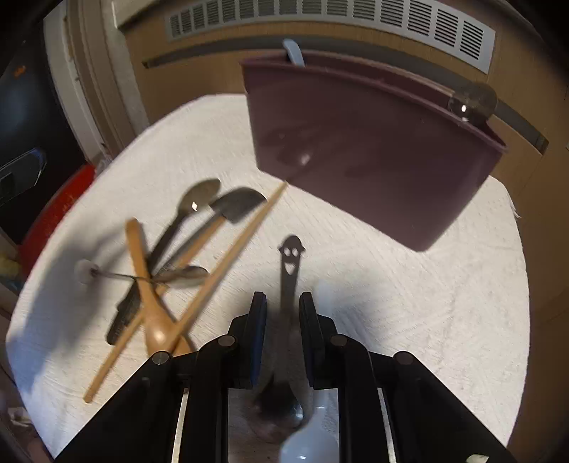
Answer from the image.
- closer to camera (the point at (277,273) vs the point at (304,171)): point at (277,273)
- closer to camera (the point at (426,135) vs the dark spoon handle @ (291,256)): point at (426,135)
- closer to camera (the point at (204,246) vs the point at (206,141)): point at (204,246)
- the point at (335,77) depth estimate (centimeters): 9
- the point at (431,112) distance to camera (centimeters): 7
